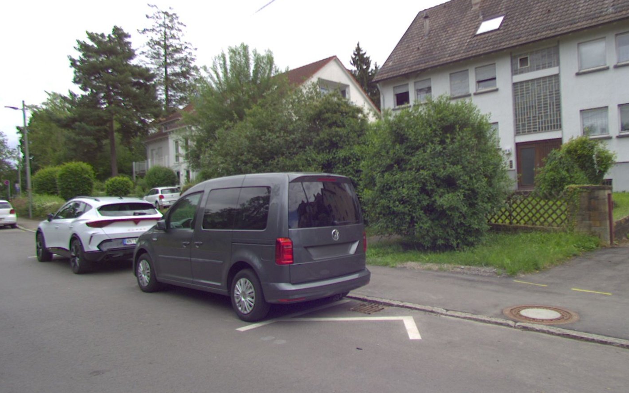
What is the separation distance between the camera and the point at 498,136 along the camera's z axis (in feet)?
31.9

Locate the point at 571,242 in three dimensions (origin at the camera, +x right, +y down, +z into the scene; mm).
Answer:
(5089, 884, 8449)

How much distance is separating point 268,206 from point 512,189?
273 inches

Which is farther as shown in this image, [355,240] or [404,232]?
[404,232]

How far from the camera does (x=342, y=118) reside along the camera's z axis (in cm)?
1319

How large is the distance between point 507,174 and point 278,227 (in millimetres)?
7477

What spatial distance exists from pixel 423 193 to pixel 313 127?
18.3ft

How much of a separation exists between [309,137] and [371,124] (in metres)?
1.97

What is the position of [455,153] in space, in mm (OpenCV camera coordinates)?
(3035, -894, 9345)

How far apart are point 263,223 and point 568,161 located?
44.4ft

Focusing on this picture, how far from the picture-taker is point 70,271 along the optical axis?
9005mm

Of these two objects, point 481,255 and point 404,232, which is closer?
point 481,255

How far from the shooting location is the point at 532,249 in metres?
7.63

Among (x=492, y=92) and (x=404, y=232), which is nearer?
(x=404, y=232)

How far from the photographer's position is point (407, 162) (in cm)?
948

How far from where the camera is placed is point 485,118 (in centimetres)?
966

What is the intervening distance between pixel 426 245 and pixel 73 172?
96.0ft

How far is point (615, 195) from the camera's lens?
933 centimetres

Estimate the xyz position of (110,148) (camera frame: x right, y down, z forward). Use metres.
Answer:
(-22.48, -5.20, 51.26)

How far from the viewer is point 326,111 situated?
13.0 m

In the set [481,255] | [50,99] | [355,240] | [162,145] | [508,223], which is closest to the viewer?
[355,240]

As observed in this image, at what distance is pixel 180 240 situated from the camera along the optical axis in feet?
21.3

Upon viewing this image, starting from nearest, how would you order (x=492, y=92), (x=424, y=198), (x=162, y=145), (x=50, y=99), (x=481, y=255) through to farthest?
(x=481, y=255), (x=424, y=198), (x=492, y=92), (x=162, y=145), (x=50, y=99)
